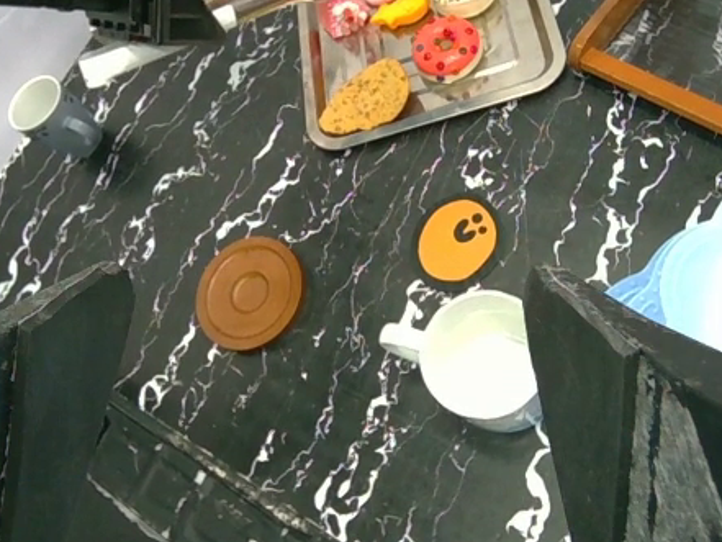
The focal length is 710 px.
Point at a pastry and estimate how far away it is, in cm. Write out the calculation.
Location: (365, 105)
Edges: (320, 123), (408, 79)
Size in the image = sqrt((408 - 320)^2 + (123 - 79)^2) = 98 px
Real size ≈ 9.9 cm
Depth = focal length * real size / size in the image = 710 * 9.9 / 98 = 71.7 cm
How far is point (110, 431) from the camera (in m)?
0.664
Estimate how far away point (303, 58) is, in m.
0.760
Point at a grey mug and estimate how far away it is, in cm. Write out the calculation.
Location: (48, 113)
Edges: (18, 92), (97, 145)
Size in the image = sqrt((97 - 18)^2 + (145 - 92)^2) = 95 px
Real size ≈ 10.0 cm
Depth = focal length * real size / size in the image = 710 * 10.0 / 95 = 74.7 cm
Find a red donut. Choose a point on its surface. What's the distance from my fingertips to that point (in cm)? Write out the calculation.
Where the fingertips would meet: pixel (322, 278), depth ≈ 14.9 cm
Red donut: pixel (447, 46), depth ≈ 68.1 cm
Ahead = object depth - fingertip depth = 68.1 - 14.9 = 53.2 cm
Right of the fingertips ≈ 9.2 cm
Down from the fingertips ≈ -15.9 cm
Distance = sqrt(ahead^2 + right^2 + down^2) = sqrt(53.2^2 + 9.2^2 + (-15.9)^2) = 56.3 cm
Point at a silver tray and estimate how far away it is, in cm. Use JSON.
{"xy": [524, 48], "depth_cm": 67.5}
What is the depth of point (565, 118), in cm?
63.0
